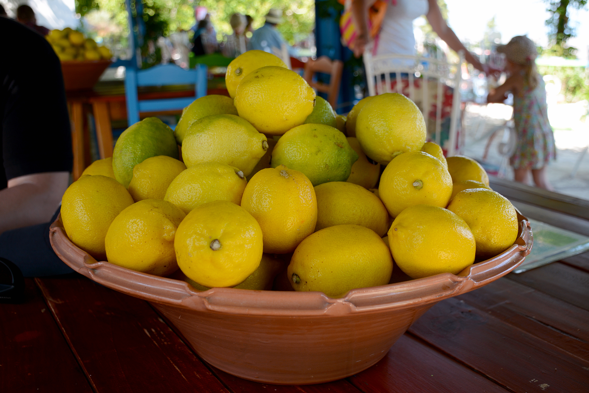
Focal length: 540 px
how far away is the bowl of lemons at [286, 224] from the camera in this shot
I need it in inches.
19.6 in
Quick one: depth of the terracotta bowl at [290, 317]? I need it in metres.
0.449 m
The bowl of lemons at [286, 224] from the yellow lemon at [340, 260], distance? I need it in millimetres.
60 mm
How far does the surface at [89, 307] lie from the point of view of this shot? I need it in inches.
23.5 in
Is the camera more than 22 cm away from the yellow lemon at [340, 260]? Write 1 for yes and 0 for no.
1
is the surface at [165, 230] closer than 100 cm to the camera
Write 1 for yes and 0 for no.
1
